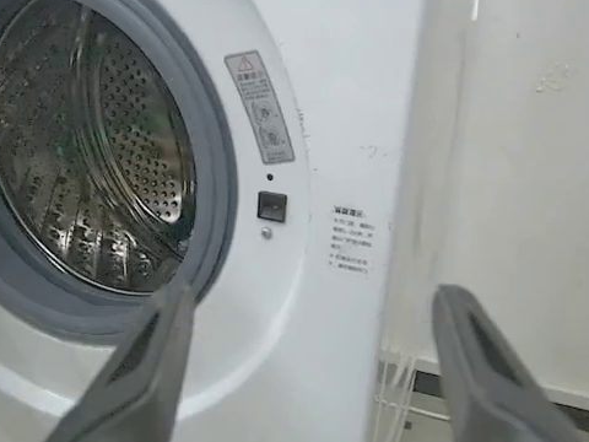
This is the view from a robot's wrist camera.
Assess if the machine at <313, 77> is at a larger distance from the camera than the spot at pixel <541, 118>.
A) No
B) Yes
A) No
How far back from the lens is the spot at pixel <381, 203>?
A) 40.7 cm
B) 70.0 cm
A) 40.7 cm
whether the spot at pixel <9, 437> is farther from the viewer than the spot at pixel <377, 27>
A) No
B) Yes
B) Yes
